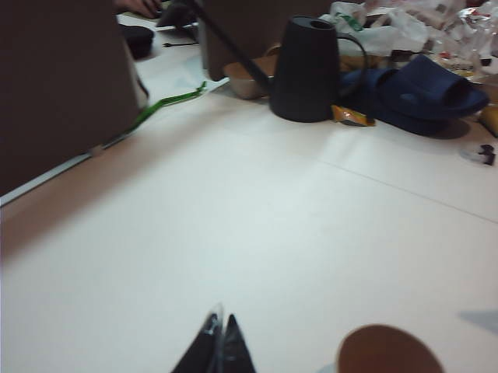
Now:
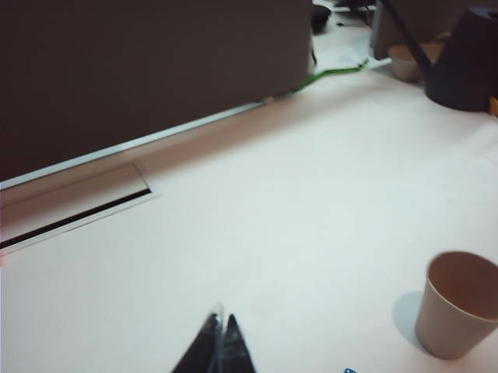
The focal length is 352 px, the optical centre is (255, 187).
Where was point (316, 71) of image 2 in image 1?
[150, 102]
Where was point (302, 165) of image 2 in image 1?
[156, 229]
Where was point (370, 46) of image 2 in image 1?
[204, 67]
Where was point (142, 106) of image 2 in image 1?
out of view
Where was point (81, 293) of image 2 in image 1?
out of view
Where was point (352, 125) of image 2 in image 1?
[205, 161]
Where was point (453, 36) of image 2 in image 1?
[283, 48]
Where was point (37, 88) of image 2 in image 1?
out of view
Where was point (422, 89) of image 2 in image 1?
[266, 106]
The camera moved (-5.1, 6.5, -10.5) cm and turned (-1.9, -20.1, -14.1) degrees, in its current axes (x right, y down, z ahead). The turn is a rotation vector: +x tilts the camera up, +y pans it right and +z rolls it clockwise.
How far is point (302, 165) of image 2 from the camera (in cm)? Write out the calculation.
Same point in image 1: (156, 229)
Lens distortion: small
Without the rotation = (156, 229) rotated by (1.9, 20.1, 14.1) degrees = (275, 206)
Disparity in y = 206 - 165 = 41 px
Pixels from centre = 206 - 187 = 19 px
Depth = (focal length · move down - pixels from centre · move ahead) / disparity = (352 · 6.5 - 19 · (-10.5)) / 41 = (2288 - (-199.5)) / 41 = 2487.5 / 41 = 60.7 cm
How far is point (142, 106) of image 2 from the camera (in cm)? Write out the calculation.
Same point in image 1: out of view, so can't triangulate
Estimated depth ≈ 60.5 cm
